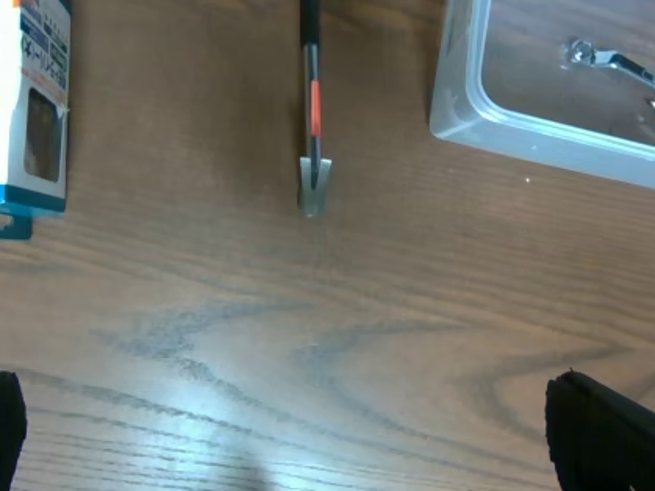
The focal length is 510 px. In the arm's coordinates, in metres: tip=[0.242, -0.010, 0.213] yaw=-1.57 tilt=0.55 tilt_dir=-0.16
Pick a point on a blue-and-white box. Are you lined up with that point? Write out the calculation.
Blue-and-white box: at (14, 99)
Where the gripper would land: (268, 301)
Offset right in the image ≈ -0.126 m
Offset up in the image ≈ 0.102 m
Image right, in the arm's axes = (cos(yaw), sin(yaw)) = (cos(-1.57), sin(-1.57)) = (0.001, -1.000)
Image up, in the arm's axes = (-sin(yaw), cos(yaw)) = (1.000, 0.001)
Move = offset right × image right + offset up × image up = -0.126 × (0.001, -1.000) + 0.102 × (1.000, 0.001) = (0.102, 0.126) m
Goal = tip + move = (0.242, -0.010) + (0.102, 0.126) = (0.344, 0.116) m
Length of the move = √(0.102² + 0.126²) = 0.162 m
Lined up (within 0.02 m)? 0.162 ≥ 0.02, so no
